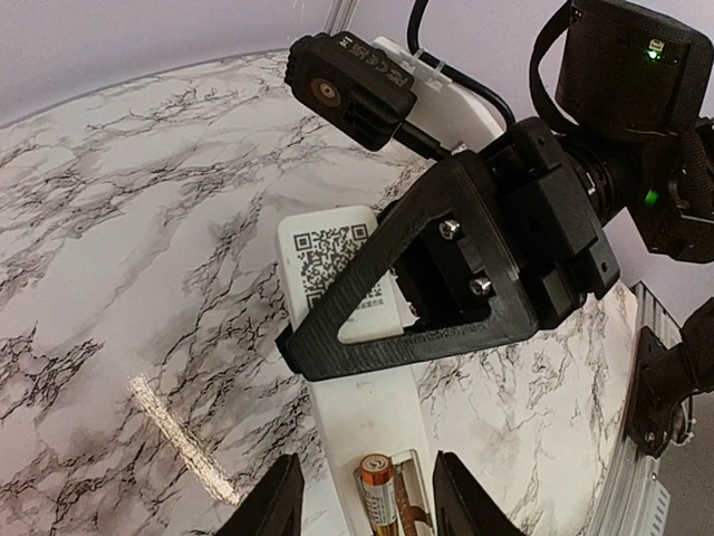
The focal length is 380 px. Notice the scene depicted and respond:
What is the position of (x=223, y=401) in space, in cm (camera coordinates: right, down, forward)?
(-9.0, 8.0, 22.1)

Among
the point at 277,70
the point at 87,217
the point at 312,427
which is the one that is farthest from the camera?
the point at 277,70

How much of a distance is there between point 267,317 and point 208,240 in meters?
0.08

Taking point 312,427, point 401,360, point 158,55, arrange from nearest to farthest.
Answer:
point 401,360, point 312,427, point 158,55

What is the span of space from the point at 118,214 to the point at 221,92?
0.789ft

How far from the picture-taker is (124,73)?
0.39 m

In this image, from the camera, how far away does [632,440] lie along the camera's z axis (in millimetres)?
315

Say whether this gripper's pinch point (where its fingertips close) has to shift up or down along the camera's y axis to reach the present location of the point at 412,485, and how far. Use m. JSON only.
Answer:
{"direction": "down", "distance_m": 0.023}

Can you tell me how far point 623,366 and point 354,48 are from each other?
17.89 inches

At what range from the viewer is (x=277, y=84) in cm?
47.4

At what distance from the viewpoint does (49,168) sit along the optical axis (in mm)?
267

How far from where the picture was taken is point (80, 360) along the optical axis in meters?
0.20

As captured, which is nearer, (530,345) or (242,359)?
(242,359)

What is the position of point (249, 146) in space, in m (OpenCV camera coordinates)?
(-0.122, -0.137, 0.374)

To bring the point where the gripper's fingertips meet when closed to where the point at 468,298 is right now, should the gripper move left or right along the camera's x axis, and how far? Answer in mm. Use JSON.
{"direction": "right", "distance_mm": 34}

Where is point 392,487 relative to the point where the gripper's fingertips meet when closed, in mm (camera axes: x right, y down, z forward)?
(9, 19, 21)

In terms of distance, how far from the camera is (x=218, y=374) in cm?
23.0

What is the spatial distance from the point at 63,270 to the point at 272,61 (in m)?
0.45

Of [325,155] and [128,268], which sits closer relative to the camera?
[128,268]

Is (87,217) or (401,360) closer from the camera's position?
(401,360)

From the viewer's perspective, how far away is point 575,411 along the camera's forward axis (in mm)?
314

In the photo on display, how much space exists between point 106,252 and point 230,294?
0.11 m

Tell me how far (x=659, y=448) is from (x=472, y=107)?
42.9cm

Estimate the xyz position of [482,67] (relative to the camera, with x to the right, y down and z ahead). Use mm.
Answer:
(193, -339, 529)

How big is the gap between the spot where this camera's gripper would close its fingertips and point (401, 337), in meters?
0.04

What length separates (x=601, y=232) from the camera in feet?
0.35

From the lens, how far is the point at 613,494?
268mm
